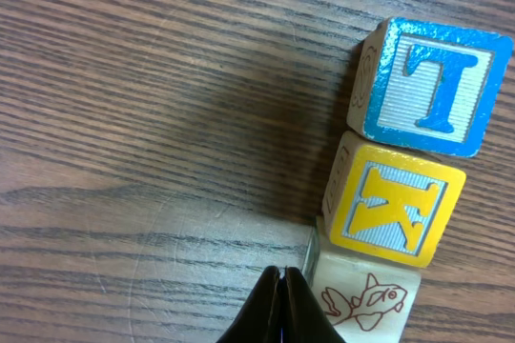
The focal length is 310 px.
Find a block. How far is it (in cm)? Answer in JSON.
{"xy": [432, 67], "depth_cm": 7.3}
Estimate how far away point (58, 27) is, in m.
0.11
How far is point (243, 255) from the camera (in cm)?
12.3
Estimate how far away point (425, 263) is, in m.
0.09
